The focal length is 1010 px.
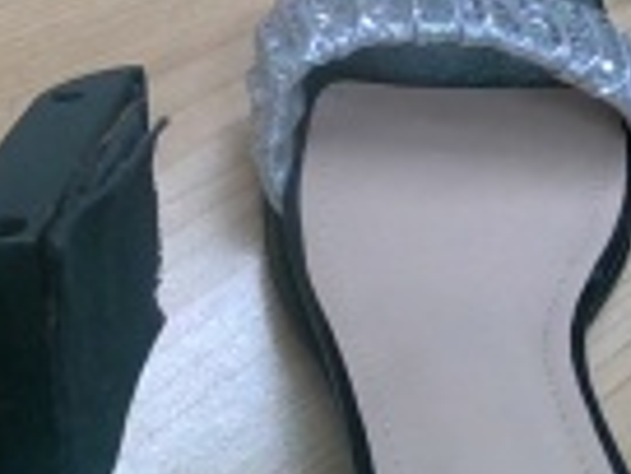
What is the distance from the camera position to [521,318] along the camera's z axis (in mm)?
203

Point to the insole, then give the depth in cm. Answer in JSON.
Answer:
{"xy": [447, 304], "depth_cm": 20.2}

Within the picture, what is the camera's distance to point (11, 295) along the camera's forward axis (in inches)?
2.99

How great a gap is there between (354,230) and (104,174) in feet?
0.411

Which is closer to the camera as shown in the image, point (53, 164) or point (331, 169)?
point (53, 164)

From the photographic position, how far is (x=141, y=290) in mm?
103

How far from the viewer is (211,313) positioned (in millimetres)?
216

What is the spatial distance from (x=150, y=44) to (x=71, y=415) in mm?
179

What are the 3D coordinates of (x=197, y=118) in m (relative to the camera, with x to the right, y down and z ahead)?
(-0.028, -0.028, 0.239)

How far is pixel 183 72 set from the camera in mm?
245

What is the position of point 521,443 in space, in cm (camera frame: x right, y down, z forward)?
(3.6, 3.5, 17.6)

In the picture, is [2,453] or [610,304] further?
[610,304]

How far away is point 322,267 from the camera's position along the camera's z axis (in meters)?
0.203

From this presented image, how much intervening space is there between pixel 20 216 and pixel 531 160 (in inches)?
6.82

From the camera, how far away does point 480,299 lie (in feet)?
0.672

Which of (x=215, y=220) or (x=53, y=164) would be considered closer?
(x=53, y=164)

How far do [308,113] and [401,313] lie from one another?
5.5 centimetres

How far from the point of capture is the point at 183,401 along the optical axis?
206 millimetres
